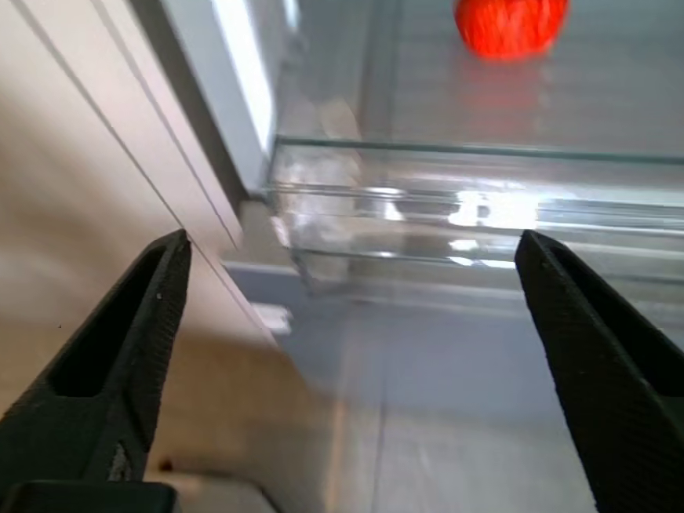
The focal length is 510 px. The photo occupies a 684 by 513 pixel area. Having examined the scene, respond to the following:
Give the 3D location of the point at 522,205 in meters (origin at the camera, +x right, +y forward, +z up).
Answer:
(0.128, 0.367, 0.036)

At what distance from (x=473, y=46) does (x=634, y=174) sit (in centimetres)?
14.1

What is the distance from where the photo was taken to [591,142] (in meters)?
0.354

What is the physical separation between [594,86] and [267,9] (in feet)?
0.750

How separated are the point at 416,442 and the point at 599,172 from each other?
84.0 centimetres

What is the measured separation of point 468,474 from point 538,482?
13.6 centimetres

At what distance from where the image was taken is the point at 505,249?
37.1 centimetres

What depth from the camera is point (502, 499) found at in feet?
3.346

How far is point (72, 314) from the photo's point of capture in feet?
2.981

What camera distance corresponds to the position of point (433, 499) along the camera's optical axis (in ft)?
3.348

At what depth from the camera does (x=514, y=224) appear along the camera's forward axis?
14.65 inches

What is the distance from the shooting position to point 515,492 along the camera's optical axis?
1.021 m

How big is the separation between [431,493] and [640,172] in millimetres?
863

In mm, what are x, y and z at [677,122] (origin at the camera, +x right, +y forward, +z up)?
(226, 351, 91)

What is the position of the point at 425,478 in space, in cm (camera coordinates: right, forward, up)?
(17.0, 103.7, -45.4)

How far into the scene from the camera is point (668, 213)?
0.353 m

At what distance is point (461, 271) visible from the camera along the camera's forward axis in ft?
1.287
